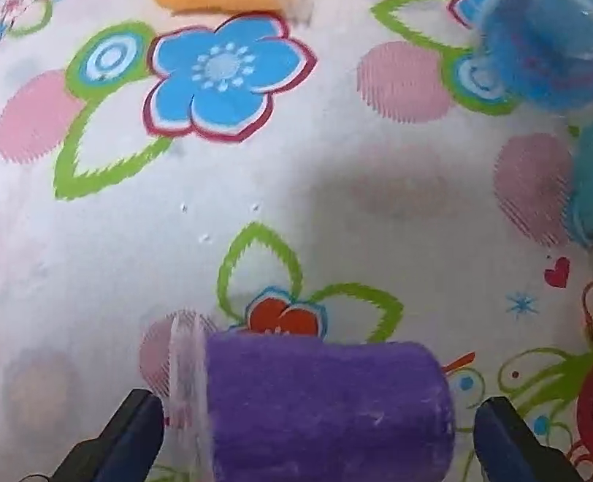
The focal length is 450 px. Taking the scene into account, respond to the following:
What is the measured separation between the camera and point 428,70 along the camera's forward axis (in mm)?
221

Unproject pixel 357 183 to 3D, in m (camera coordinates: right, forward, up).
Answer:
(0.027, 0.198, 0.026)

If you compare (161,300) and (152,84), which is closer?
(161,300)

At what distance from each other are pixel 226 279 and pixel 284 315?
28 millimetres

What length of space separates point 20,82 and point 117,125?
3.36 inches

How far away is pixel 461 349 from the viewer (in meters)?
0.175

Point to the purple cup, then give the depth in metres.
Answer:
(323,441), 0.094 metres

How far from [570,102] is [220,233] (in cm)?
19.4

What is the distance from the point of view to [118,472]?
8.1 cm

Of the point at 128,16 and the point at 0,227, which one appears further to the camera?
the point at 128,16

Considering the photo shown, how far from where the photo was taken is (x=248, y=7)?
21.5 cm

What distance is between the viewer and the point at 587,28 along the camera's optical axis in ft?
0.538

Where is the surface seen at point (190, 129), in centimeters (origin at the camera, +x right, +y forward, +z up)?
(-5.1, 20.7, 5.4)

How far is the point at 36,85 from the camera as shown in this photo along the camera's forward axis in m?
0.219

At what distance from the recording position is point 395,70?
0.721ft

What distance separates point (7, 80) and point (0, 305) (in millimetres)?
140

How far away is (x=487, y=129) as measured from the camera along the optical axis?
0.209 m

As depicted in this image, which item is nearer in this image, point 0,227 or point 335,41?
point 0,227
